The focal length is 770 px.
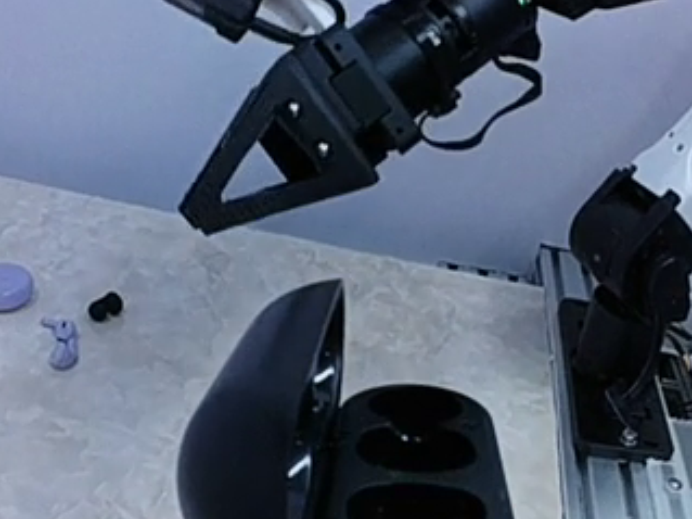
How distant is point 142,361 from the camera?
51.5 cm

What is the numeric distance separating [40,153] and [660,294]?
662 mm

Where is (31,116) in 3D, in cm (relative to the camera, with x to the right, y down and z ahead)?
(-35.1, -15.5, 79.5)

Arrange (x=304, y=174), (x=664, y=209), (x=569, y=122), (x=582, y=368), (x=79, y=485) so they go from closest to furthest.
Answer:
(x=304, y=174) → (x=79, y=485) → (x=664, y=209) → (x=582, y=368) → (x=569, y=122)

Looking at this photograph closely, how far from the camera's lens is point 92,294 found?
578 millimetres

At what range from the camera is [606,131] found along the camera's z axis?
697mm

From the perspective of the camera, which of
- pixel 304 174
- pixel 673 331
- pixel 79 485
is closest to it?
pixel 304 174

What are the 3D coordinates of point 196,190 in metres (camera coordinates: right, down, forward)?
(-0.065, -0.030, 0.330)

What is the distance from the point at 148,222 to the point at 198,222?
1.263ft

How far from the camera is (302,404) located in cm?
8.0

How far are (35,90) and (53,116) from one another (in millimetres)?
35

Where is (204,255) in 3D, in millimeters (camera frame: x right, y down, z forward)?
(-122, -3, 657)

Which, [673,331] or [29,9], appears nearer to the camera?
[673,331]

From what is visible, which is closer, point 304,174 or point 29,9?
point 304,174

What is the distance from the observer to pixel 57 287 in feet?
1.899

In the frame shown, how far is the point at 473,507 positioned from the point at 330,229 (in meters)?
0.698

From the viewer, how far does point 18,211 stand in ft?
2.235

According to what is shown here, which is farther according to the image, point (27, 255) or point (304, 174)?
point (27, 255)

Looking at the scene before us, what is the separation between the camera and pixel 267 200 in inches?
12.88

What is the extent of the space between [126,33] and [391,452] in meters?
0.718

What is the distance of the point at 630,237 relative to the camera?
476 mm

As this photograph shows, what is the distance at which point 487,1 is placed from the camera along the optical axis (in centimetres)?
35.1

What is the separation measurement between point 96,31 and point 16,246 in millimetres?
252
